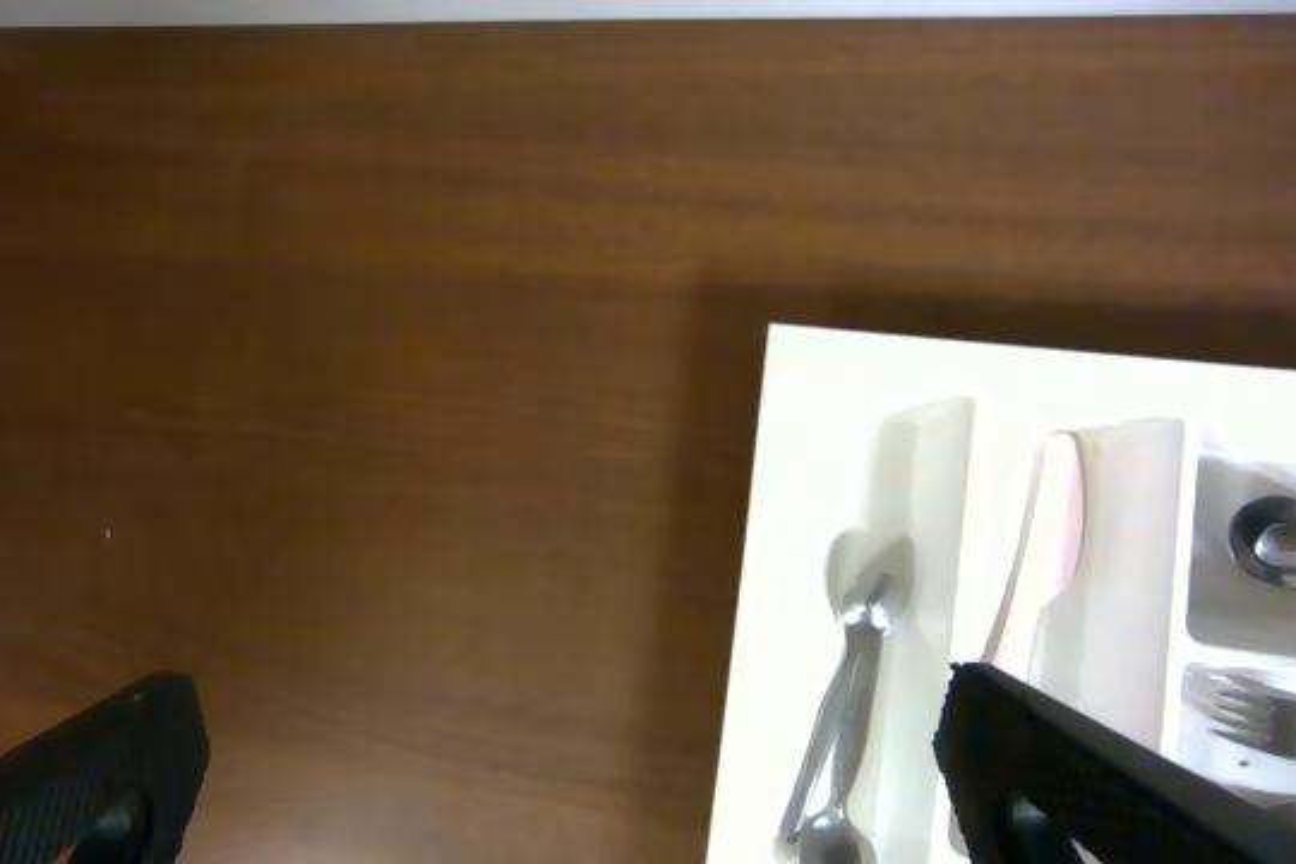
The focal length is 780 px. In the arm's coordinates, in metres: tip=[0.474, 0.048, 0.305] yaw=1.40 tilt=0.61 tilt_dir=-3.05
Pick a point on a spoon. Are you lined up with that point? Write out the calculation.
Spoon: at (1287, 531)
Going straight down, the gripper lands at: (683, 576)
Error right in the picture ≈ 0.266 m
Error up in the picture ≈ 0.025 m
Picture right, in the arm's axes = (cos(yaw), sin(yaw)) = (cos(1.40), sin(1.40)) = (0.170, 0.985)
Picture up, in the arm's axes = (-sin(yaw), cos(yaw)) = (-0.985, 0.170)
Move = error right · picture right + error up · picture up = 0.266 · (0.170, 0.985) + 0.025 · (-0.985, 0.170) = (0.021, 0.266) m
Goal = tip + move = (0.474, 0.048) + (0.021, 0.266) = (0.495, 0.314) m
Length of the move = √(0.021² + 0.266²) = 0.267 m
Lined up (within 0.02 m)? 0.267 ≥ 0.02, so no
